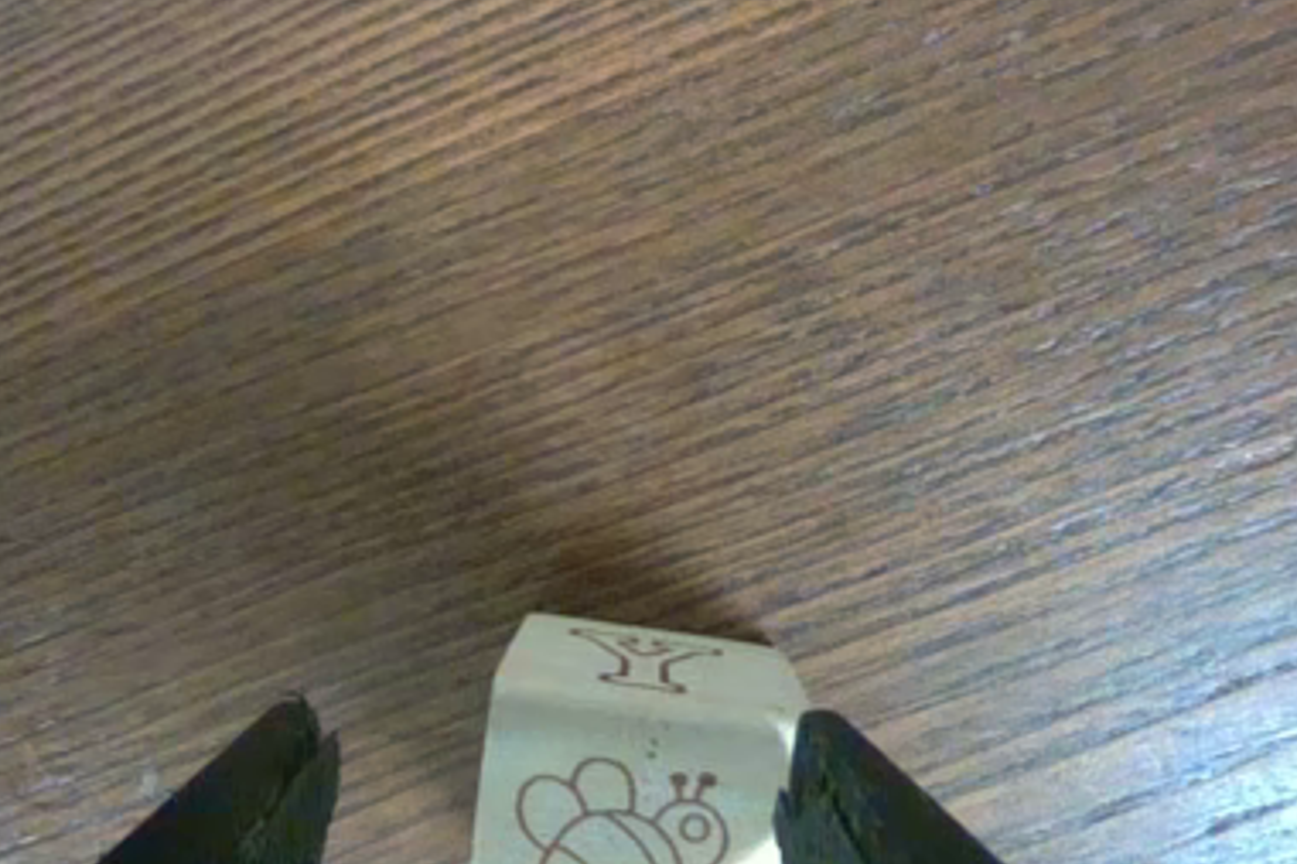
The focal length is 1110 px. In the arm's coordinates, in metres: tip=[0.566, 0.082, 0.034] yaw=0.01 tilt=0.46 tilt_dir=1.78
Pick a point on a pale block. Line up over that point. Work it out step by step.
Pale block: pixel (639, 739)
Going straight down, the gripper lands at: (556, 734)
Offset right in the picture ≈ 0.007 m
Offset up in the picture ≈ 0.000 m
Picture right, in the arm's axes = (cos(yaw), sin(yaw)) = (cos(0.01), sin(0.01)) = (1.000, 0.010)
Picture up, in the arm's axes = (-sin(yaw), cos(yaw)) = (-0.010, 1.000)
Move = offset right · picture right + offset up · picture up = 0.007 · (1.000, 0.010) + 0.000 · (-0.010, 1.000) = (0.007, 0.000) m
Target = tip + move = (0.566, 0.082) + (0.007, 0.000) = (0.573, 0.082) m
Length of the move = √(0.007² + 0.000²) = 0.007 m
Lined up before the move (within 0.02 m)? 0.007 < 0.02, so yes
